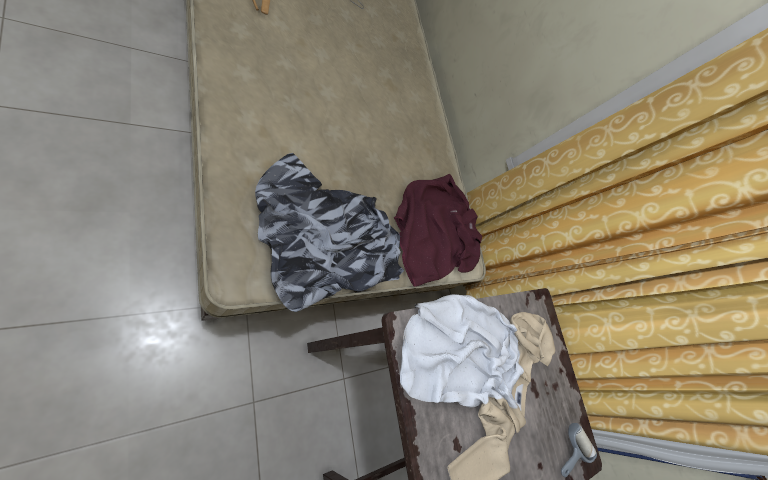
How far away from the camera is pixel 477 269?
161.5 centimetres

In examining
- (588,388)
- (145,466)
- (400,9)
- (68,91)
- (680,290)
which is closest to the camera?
(680,290)

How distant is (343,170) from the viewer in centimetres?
138.9

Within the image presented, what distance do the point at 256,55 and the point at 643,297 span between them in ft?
5.450

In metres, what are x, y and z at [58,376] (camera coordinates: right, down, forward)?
(-1.047, 0.439, 1.102)

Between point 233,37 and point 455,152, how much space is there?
3.677 ft

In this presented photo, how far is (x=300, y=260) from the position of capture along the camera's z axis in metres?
1.166

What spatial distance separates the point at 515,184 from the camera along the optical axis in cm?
153.2

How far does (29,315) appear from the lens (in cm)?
111.1

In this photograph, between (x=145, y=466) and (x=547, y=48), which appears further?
(x=547, y=48)

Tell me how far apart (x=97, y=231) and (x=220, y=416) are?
82.9 centimetres

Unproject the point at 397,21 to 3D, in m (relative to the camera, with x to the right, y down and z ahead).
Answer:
(0.075, -1.215, 1.904)

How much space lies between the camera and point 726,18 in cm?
100.4

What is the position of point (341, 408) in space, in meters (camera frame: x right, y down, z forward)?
(-0.190, 0.754, 1.533)

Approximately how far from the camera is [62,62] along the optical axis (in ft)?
4.549

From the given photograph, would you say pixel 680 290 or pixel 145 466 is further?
pixel 145 466

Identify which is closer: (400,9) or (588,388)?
(588,388)

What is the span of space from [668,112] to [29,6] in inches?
94.80

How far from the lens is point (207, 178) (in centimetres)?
110.0

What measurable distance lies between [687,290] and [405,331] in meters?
0.865

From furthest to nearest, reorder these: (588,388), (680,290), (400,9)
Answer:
(400,9) > (588,388) > (680,290)

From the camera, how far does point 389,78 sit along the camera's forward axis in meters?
1.716

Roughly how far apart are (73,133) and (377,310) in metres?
1.480
